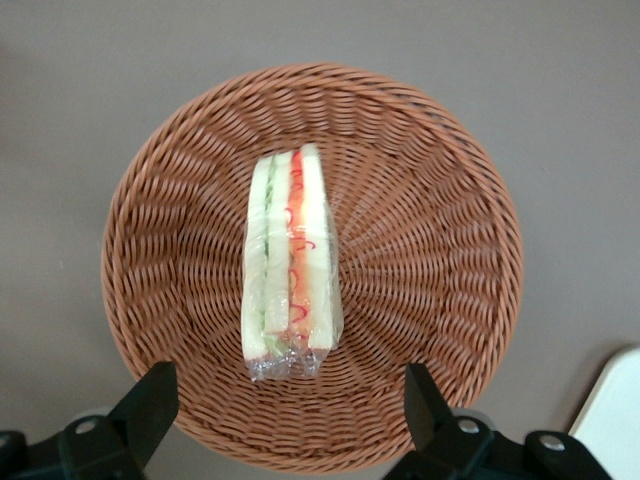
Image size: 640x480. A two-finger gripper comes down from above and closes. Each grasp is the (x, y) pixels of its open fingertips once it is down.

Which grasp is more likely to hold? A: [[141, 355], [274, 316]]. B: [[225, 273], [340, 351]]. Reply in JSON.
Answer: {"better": "B", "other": "finger_hits_object"}

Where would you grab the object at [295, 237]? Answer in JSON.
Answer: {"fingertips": [[227, 297], [352, 276]]}

